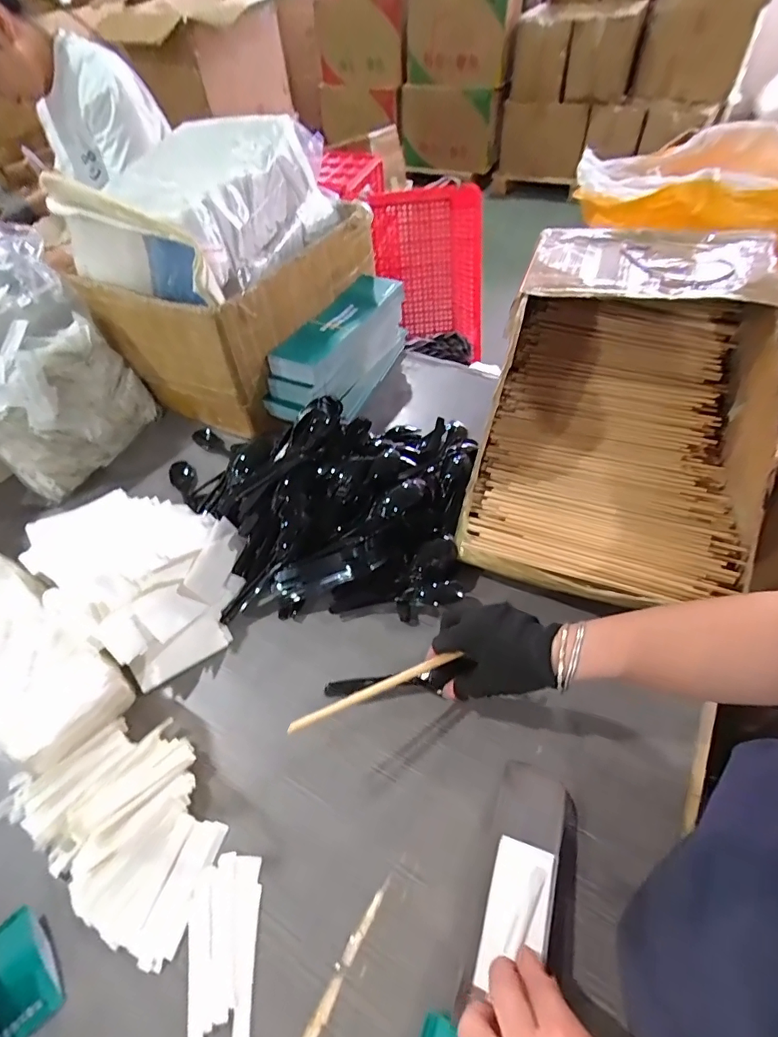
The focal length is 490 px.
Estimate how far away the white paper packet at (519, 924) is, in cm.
36.8
